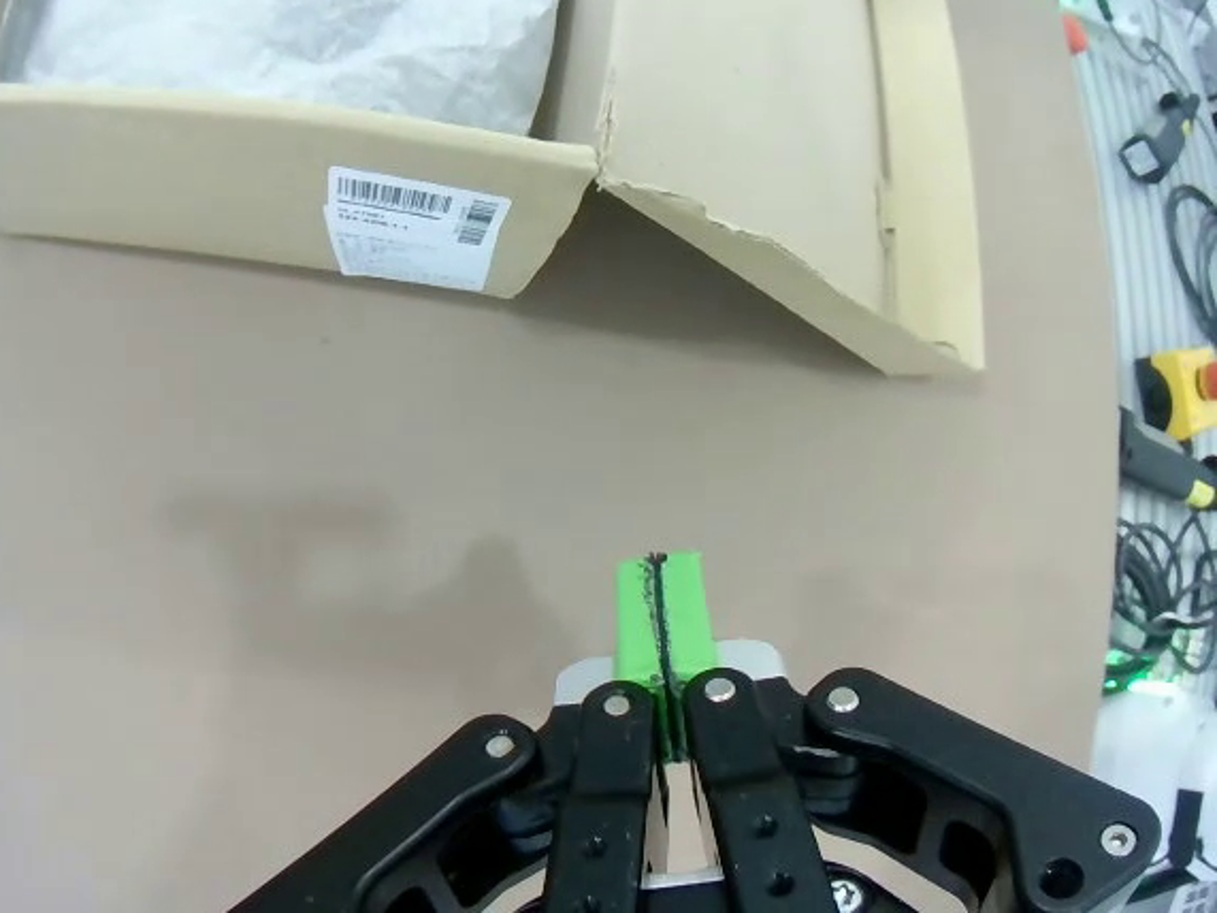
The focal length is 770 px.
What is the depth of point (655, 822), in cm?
8.7
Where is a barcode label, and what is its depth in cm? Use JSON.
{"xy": [416, 222], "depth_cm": 21.7}
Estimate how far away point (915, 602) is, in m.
0.321
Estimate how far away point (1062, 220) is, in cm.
38.2
